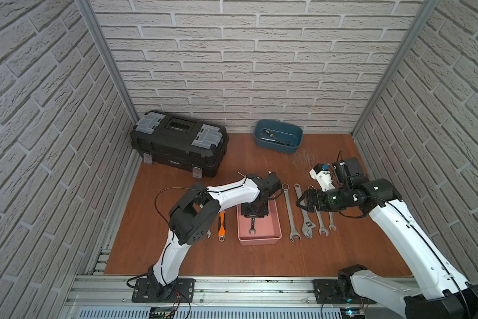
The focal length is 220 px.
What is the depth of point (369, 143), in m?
1.16
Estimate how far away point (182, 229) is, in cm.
53.5
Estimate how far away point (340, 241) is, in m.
0.87
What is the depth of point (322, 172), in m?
0.69
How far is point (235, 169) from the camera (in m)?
1.08
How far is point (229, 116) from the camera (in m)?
1.19
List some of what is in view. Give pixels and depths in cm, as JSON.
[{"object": "teal plastic bin", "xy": [281, 135], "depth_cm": 121.4}, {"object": "screwdriver in teal bin", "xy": [267, 135], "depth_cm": 120.8}, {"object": "black plastic toolbox", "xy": [209, 143], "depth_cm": 93.8}]
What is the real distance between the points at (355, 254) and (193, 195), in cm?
68.2
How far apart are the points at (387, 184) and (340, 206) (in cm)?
14.3
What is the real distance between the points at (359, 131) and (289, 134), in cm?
38.8
